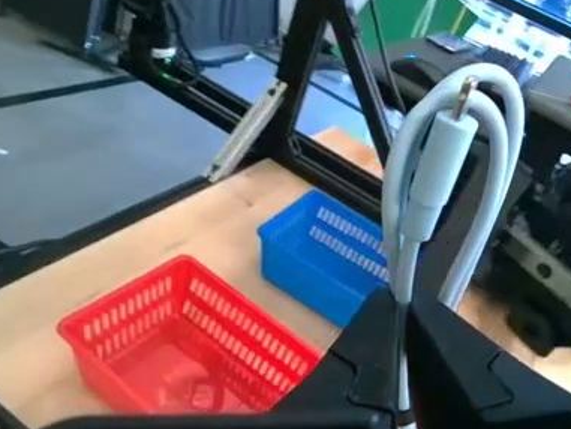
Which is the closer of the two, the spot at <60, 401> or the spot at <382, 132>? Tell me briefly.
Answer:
The closer one is the spot at <60, 401>.
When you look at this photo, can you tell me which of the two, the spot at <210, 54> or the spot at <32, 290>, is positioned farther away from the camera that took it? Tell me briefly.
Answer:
The spot at <210, 54>, it's more distant.
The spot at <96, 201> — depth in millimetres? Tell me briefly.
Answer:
Approximately 1748 mm.
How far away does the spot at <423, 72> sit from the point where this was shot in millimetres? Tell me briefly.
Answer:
913 mm or so.
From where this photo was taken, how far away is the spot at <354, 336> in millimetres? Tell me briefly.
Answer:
The camera is 78 mm from the spot at <354, 336>.
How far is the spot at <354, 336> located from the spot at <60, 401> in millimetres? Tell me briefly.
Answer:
It comes to 336 mm.
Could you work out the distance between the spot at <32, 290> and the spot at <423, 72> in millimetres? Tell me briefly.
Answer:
Somewhere around 757 mm.
